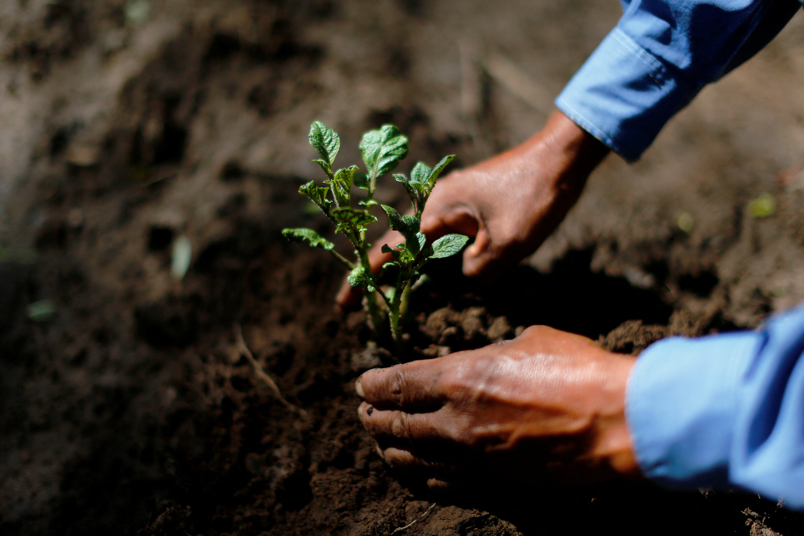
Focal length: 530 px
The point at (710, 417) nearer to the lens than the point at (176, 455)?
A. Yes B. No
A

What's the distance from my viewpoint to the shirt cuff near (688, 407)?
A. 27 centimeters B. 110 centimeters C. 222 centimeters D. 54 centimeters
A

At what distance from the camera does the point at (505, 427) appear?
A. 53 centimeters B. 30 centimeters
B

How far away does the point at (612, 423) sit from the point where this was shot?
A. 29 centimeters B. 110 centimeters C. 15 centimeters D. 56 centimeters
A

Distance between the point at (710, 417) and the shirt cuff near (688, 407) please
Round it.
1 centimeter

